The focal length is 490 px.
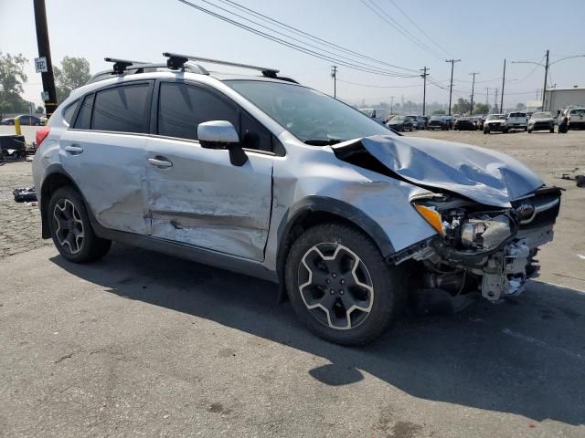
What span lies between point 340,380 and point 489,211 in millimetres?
1336

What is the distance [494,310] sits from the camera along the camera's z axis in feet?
12.4

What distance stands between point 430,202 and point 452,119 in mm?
54746

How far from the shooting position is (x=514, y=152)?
1784cm

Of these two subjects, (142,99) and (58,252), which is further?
(58,252)

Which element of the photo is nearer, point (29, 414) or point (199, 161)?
point (29, 414)

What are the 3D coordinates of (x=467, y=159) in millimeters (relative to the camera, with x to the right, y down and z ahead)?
(1180, -404, 3273)

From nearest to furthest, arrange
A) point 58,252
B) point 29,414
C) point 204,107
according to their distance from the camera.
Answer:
point 29,414, point 204,107, point 58,252

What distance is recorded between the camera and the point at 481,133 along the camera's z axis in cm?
3981

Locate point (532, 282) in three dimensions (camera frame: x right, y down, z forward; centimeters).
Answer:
(220, 58, 445)

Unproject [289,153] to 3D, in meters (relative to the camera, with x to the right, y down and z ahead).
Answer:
(-0.02, -0.44, 3.29)

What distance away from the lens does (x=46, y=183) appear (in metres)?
5.02

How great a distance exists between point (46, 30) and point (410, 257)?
12606 mm

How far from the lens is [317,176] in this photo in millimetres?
3145

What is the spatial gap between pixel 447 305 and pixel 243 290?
1.84 metres

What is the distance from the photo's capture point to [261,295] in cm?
418

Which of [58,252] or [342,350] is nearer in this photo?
[342,350]

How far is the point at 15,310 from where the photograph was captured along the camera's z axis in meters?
3.90

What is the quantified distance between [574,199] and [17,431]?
837 centimetres

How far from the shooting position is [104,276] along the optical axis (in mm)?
4688

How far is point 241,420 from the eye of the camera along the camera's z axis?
2482 millimetres

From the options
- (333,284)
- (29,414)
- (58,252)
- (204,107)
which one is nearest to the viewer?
(29,414)

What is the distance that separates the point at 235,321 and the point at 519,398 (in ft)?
6.42
